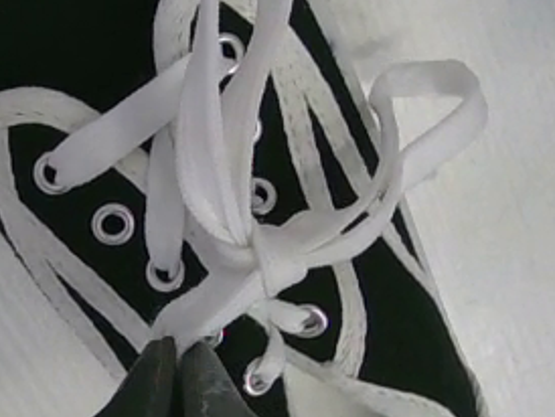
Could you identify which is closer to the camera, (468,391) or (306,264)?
(306,264)

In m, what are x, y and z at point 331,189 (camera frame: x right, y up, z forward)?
(0.011, 0.004, 0.177)

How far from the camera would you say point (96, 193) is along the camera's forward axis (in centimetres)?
16.0

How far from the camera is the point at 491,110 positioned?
0.779ft

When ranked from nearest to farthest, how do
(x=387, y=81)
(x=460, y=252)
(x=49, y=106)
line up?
(x=49, y=106)
(x=387, y=81)
(x=460, y=252)

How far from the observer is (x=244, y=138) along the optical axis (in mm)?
166

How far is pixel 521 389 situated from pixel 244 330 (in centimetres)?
15.2

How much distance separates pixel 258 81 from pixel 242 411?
8.1 cm

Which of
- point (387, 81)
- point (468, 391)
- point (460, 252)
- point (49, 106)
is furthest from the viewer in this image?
point (460, 252)

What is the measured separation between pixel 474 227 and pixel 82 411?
133 millimetres

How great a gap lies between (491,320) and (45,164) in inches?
6.47

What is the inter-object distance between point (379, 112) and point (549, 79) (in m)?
0.059

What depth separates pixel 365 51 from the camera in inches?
8.68

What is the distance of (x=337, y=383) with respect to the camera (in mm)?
173

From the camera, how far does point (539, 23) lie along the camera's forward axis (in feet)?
0.761

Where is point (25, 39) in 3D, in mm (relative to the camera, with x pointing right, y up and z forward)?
(-51, 34, 157)

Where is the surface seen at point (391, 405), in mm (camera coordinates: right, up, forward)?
(25, -44, 177)

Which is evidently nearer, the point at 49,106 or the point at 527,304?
the point at 49,106

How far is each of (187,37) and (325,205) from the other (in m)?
0.046

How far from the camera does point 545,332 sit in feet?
0.896

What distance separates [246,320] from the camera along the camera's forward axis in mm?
162

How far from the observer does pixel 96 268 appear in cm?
16.3
